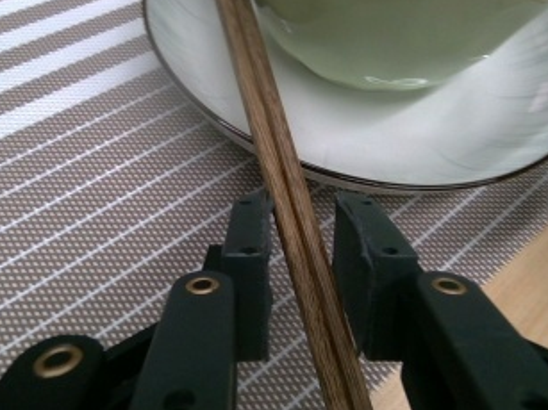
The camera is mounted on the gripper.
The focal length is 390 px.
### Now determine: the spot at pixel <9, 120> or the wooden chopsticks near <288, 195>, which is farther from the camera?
Ranking the spot at pixel <9, 120> and the wooden chopsticks near <288, 195> by depth, the farther comes out as the spot at pixel <9, 120>.

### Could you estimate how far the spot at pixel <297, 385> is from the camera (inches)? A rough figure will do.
The spot at pixel <297, 385> sits 5 inches from the camera.

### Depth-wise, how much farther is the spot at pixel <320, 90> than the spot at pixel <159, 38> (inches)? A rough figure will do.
Behind the spot at pixel <159, 38>, at a greater camera distance, sits the spot at pixel <320, 90>, by 1 inch.

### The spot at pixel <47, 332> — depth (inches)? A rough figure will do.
The distance from the camera to the spot at pixel <47, 332> comes out to 5 inches.

